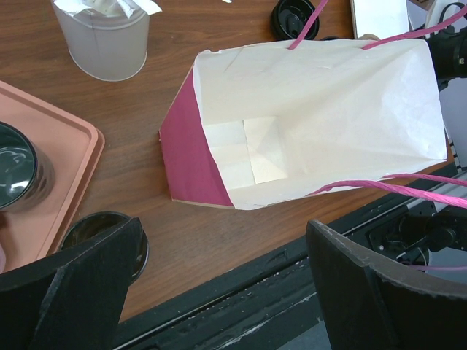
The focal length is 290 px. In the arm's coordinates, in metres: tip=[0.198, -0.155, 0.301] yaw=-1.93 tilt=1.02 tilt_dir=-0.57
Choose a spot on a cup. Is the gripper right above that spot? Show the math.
Cup: pixel (31, 182)
Going straight down, the gripper lands at: (163, 219)
Gap right in the picture ~ -0.140 m
Gap up in the picture ~ 0.036 m
Picture right, in the arm's axes = (cos(yaw), sin(yaw)) = (cos(-1.93), sin(-1.93)) = (-0.352, -0.936)
Picture up, in the arm's axes = (-sin(yaw), cos(yaw)) = (0.936, -0.352)
Move = gap right * picture right + gap up * picture up = -0.140 * (-0.352, -0.936) + 0.036 * (0.936, -0.352) = (0.083, 0.118) m
Goal = tip + move = (0.198, -0.155) + (0.083, 0.118) = (0.281, -0.037) m
Length of the move = sqrt(0.083**2 + 0.118**2) = 0.144 m
Lined up (within 0.02 m)? 0.144 >= 0.02, so no
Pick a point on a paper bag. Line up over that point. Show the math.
Paper bag: pixel (270, 123)
Going straight down, the gripper lands at: (163, 219)
Gap right in the picture ~ 0.173 m
Gap up in the picture ~ 0.167 m
Picture right, in the arm's axes = (cos(yaw), sin(yaw)) = (cos(-1.93), sin(-1.93)) = (-0.352, -0.936)
Picture up, in the arm's axes = (-sin(yaw), cos(yaw)) = (0.936, -0.352)
Move = gap right * picture right + gap up * picture up = 0.173 * (-0.352, -0.936) + 0.167 * (0.936, -0.352) = (0.095, -0.221) m
Goal = tip + move = (0.198, -0.155) + (0.095, -0.221) = (0.293, -0.376) m
Length of the move = sqrt(0.095**2 + (-0.221)**2) = 0.241 m
Lined up before the move (within 0.02 m)? 0.241 >= 0.02, so no
